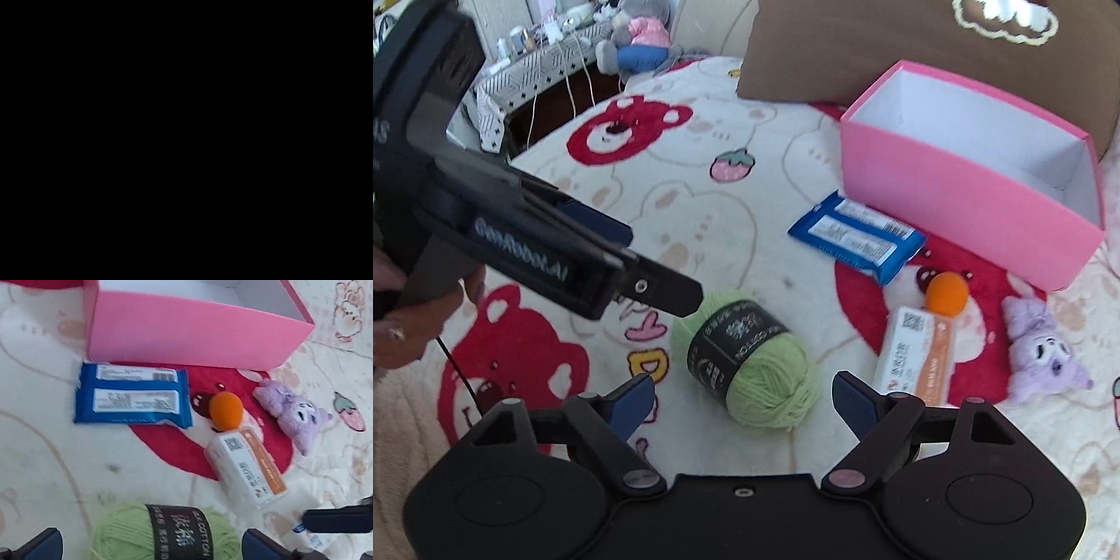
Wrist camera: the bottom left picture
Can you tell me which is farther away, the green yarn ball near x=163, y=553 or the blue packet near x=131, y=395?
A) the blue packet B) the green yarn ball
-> A) the blue packet
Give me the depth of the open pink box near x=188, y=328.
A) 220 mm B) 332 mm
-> B) 332 mm
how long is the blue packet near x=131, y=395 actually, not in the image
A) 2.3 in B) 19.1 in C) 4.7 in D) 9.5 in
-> C) 4.7 in
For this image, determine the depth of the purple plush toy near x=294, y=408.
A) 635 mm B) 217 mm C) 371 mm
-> C) 371 mm
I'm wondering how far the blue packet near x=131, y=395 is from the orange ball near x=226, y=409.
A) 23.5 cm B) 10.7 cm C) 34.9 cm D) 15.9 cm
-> B) 10.7 cm
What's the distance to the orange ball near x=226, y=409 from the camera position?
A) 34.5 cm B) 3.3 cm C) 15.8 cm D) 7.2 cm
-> A) 34.5 cm
